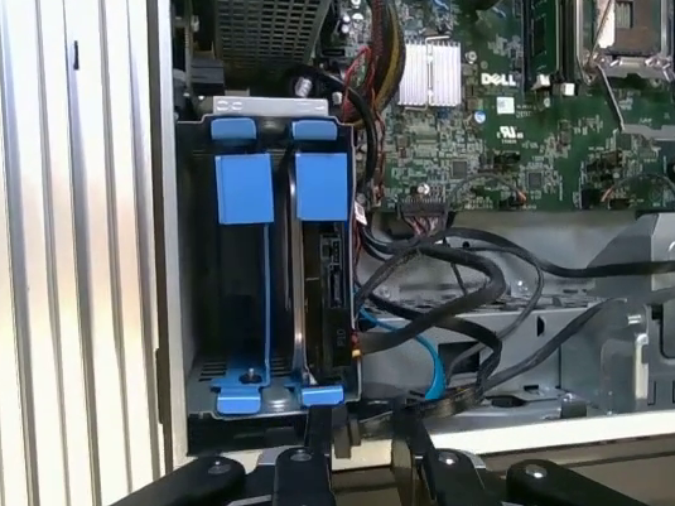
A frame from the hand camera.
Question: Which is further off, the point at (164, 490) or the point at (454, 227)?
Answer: point at (454, 227)

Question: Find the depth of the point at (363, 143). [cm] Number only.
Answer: 29.6

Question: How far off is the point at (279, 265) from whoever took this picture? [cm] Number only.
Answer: 22.1

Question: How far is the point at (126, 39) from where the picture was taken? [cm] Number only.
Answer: 33.7

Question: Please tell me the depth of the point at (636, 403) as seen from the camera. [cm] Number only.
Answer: 22.0

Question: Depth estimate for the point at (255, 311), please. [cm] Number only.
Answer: 33.5

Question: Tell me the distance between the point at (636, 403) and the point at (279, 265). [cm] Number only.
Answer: 16.9

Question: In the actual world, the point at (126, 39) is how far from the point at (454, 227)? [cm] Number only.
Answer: 25.7

